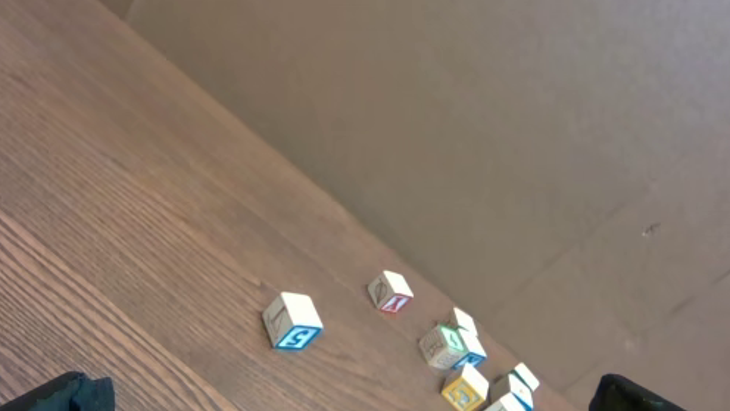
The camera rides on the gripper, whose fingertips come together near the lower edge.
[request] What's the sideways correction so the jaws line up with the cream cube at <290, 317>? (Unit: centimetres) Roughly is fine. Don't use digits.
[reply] Three centimetres to the left
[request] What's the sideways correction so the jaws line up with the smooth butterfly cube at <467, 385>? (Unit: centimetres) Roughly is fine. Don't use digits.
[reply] Twelve centimetres to the right
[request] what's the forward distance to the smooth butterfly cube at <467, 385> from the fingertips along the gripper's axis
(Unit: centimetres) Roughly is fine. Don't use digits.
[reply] Twenty-seven centimetres
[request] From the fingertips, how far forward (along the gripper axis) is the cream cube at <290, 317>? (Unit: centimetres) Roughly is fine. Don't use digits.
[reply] Twenty-one centimetres
